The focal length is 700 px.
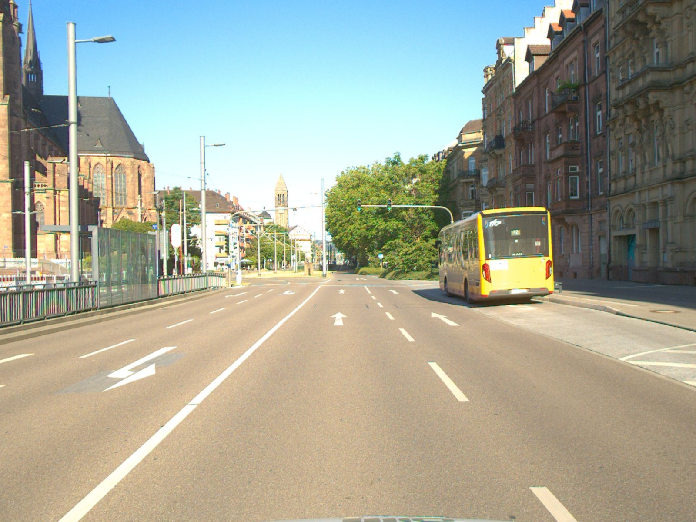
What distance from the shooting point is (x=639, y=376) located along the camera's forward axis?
9464 mm

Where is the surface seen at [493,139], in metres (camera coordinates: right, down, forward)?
(14.19, -11.29, 68.35)

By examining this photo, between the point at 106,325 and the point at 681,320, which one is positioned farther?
the point at 106,325

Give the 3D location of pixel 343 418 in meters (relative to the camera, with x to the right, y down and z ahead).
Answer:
(-0.04, 1.50, 7.04)

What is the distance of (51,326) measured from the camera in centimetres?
1957

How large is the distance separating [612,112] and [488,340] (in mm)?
31791

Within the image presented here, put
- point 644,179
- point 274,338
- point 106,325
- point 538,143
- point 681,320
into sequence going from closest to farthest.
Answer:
point 274,338, point 681,320, point 106,325, point 644,179, point 538,143

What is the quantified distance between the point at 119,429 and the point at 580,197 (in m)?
43.4

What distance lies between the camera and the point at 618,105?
36.9 m

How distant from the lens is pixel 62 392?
9.12 metres

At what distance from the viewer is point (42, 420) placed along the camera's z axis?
741 centimetres

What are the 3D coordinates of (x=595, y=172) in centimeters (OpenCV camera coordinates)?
(1569, -539, 4427)

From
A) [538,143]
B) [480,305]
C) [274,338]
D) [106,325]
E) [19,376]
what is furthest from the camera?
[538,143]

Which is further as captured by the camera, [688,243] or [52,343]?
[688,243]

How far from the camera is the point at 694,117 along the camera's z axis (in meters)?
31.9

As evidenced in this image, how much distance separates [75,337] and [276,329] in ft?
16.4

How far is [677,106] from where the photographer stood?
3280cm

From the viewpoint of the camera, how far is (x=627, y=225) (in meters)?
39.6

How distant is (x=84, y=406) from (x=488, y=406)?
4560mm

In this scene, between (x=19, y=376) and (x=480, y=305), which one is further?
(x=480, y=305)

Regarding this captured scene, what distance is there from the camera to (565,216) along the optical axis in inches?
1813

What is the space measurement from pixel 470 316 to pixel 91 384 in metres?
13.0

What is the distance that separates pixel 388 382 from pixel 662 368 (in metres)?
4.07
